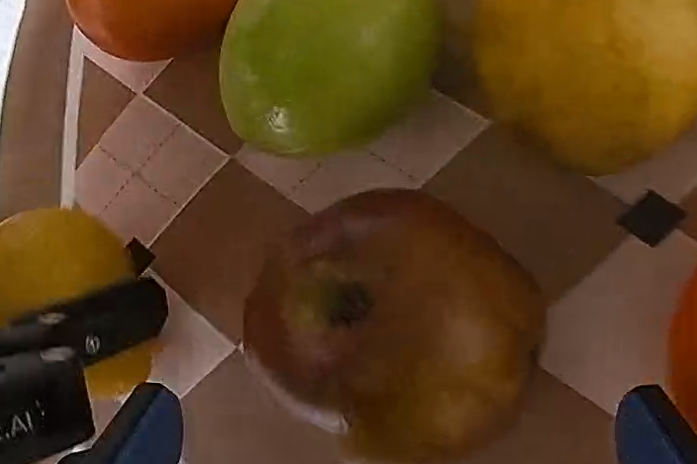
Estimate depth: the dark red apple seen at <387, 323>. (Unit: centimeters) Around 11.5 cm.
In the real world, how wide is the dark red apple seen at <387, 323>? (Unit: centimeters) Around 6.2 cm.
